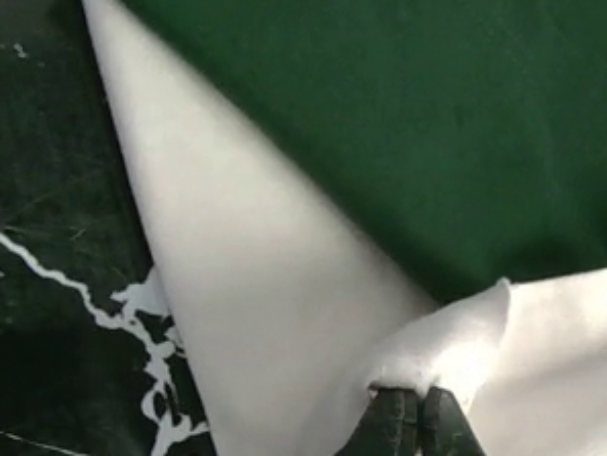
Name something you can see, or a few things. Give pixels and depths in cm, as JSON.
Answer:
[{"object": "dark green t-shirt", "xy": [430, 15], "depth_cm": 21.9}]

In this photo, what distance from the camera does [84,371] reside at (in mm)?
174

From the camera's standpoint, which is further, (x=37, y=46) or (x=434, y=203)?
(x=434, y=203)

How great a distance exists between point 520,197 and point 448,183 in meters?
0.028

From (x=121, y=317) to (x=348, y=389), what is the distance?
0.186 ft

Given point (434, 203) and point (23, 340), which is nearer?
point (23, 340)

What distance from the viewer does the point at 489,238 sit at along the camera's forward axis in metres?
0.216

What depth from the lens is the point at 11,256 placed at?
169 millimetres

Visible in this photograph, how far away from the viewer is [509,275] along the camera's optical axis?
218 millimetres

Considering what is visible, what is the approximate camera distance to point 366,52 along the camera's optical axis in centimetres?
20.3

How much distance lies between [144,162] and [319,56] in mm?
47

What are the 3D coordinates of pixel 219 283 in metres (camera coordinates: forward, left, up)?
(0.190, 0.019, -0.013)

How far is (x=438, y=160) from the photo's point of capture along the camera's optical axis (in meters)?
0.211

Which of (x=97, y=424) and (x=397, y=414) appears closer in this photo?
(x=397, y=414)

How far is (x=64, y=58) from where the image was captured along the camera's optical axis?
0.581 ft

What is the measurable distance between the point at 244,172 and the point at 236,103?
0.017m

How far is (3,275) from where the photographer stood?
16.7 centimetres

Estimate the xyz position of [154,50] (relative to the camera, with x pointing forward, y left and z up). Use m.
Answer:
(0.182, 0.031, 0.037)
